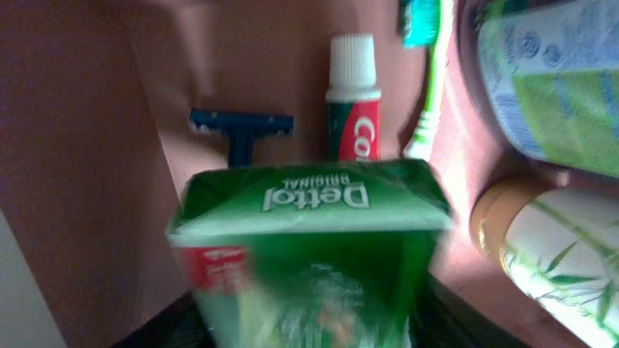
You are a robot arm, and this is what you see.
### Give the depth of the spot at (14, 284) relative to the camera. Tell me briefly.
Roughly 0.056 m.

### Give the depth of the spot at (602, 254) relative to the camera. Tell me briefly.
Roughly 0.098 m.

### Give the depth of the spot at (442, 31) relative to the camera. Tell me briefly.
Roughly 0.128 m.

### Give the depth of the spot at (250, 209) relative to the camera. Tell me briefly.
Roughly 0.061 m.

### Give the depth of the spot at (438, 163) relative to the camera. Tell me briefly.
Roughly 0.148 m.

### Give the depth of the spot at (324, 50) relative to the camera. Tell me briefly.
Roughly 0.129 m.

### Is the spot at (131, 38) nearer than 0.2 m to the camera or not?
yes

